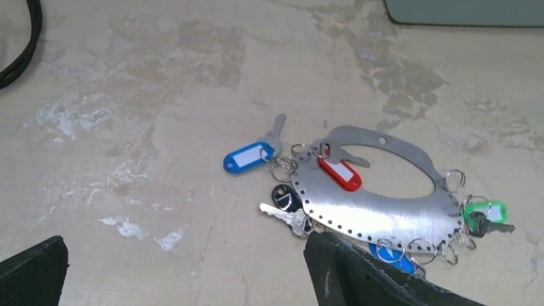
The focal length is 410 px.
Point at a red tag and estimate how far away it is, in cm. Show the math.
Location: (338, 170)
Edges: (328, 160), (358, 187)
Size in pixels = sqrt((358 - 328)**2 + (187 - 160)**2) = 40 px
True size ~ 3.9 cm
Depth = focal length * true size / size in pixels = 410 * 3.9 / 40 = 40.0 cm
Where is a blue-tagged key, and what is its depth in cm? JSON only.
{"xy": [264, 150], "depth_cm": 38.0}
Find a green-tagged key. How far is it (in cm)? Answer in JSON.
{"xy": [490, 208], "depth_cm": 39.3}
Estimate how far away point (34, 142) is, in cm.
36.2
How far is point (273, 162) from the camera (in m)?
0.384
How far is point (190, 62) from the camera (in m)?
0.415
